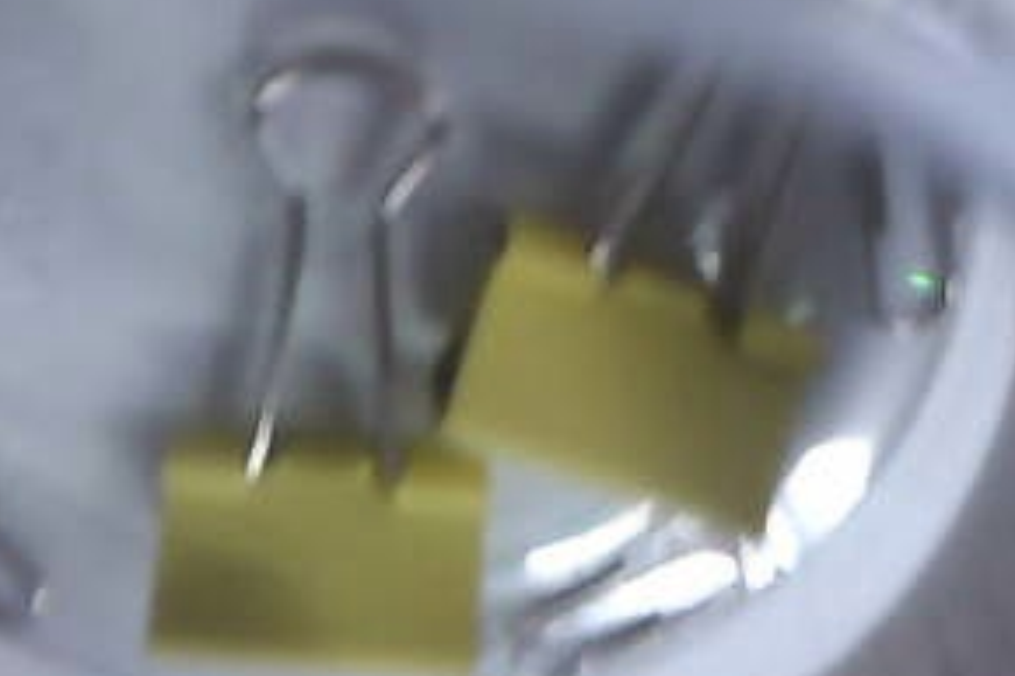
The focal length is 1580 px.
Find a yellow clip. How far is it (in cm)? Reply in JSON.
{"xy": [596, 376], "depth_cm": 11.3}
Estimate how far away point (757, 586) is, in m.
0.136
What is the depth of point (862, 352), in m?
0.126
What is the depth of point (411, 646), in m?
0.119
